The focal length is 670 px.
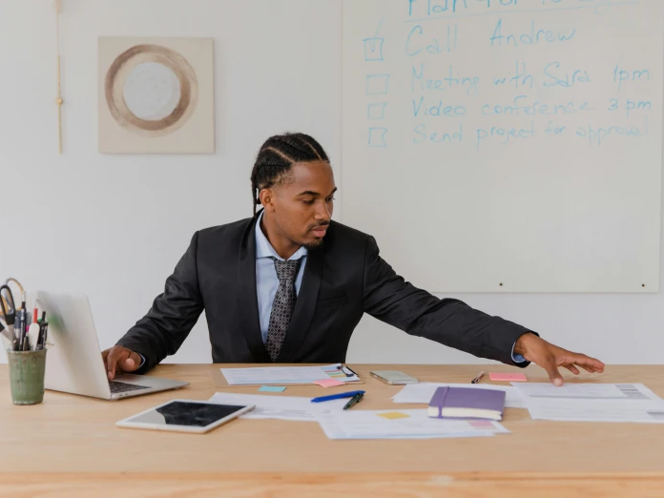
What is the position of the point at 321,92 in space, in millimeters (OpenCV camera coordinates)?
(-44, -625, 2664)

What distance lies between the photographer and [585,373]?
63.0 inches

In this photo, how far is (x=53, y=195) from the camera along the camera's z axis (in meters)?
2.66

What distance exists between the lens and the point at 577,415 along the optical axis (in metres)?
1.22

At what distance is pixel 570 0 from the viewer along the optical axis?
262cm

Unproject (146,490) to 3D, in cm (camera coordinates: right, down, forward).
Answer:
(-25, 33, 90)

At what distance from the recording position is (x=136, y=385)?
1409 millimetres

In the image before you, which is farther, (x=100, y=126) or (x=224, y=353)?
(x=100, y=126)

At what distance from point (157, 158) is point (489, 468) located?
206 cm

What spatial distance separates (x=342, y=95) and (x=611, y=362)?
153 cm

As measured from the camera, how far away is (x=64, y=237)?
2670mm

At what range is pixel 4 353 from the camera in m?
2.68

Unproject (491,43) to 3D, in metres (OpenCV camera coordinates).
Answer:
(0.63, -0.81, 2.64)

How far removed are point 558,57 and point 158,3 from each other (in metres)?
1.59

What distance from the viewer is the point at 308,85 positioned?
2663 mm

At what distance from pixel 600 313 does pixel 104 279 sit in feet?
6.58

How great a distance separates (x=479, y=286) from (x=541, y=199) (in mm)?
424

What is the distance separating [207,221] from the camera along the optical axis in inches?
105

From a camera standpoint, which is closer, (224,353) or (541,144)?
(224,353)

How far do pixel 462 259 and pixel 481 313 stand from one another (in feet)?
3.13
